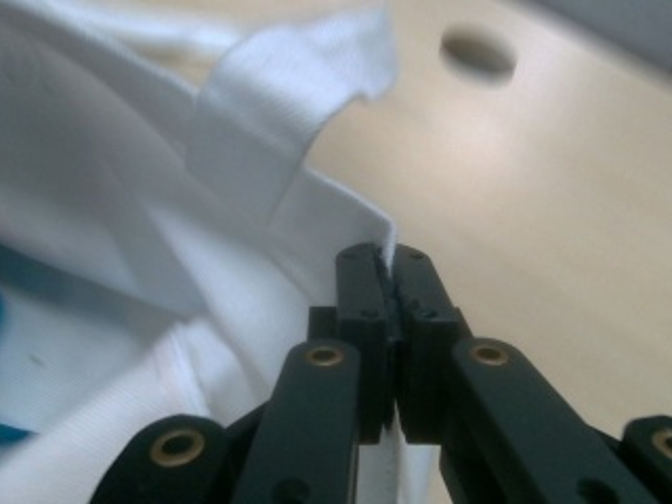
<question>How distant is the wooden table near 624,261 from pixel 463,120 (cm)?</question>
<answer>11.0</answer>
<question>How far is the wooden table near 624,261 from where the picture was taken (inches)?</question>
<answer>8.8</answer>
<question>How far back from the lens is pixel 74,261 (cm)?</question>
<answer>16.6</answer>
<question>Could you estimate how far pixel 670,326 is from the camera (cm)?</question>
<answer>20.8</answer>
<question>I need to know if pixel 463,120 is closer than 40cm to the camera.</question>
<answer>Yes</answer>
